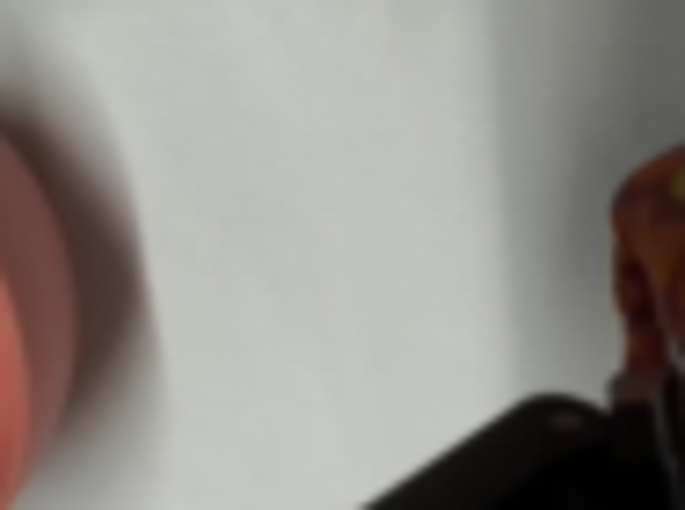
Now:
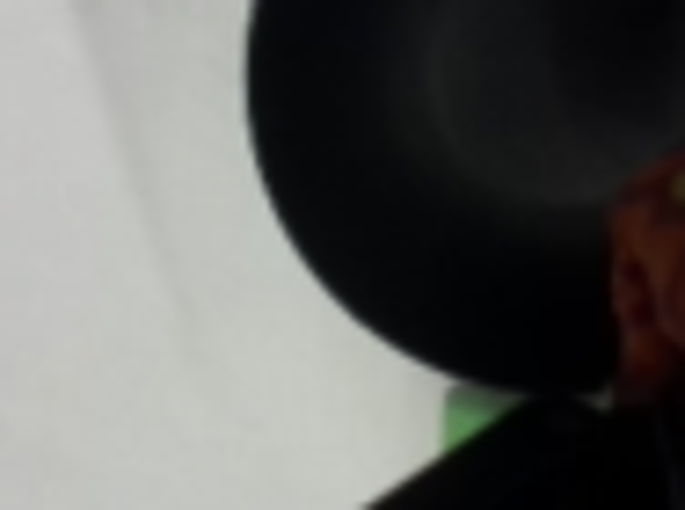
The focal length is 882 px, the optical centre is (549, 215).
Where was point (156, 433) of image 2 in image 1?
out of view
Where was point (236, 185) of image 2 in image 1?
out of view
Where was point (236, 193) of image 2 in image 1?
out of view
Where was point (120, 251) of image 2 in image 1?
out of view
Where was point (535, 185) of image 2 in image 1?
out of view
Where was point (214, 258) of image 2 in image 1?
out of view
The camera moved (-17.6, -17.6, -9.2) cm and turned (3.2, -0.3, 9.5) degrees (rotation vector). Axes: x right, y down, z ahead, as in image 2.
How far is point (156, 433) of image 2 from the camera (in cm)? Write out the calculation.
Same point in image 1: out of view, so can't triangulate
Depth ≈ 32.9 cm
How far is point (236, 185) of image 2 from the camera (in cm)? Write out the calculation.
Same point in image 1: out of view, so can't triangulate
Depth ≈ 30.7 cm
